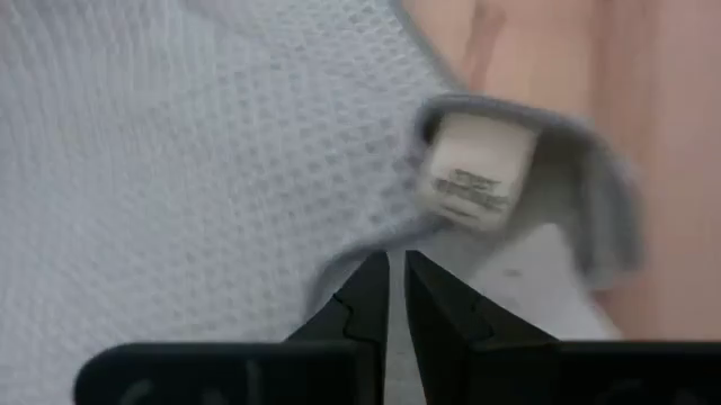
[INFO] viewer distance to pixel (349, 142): 0.15 m
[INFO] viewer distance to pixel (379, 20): 0.17 m
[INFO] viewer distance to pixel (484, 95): 0.15 m
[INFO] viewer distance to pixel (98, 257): 0.15 m
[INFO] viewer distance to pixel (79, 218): 0.16 m
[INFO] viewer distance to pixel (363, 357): 0.04 m
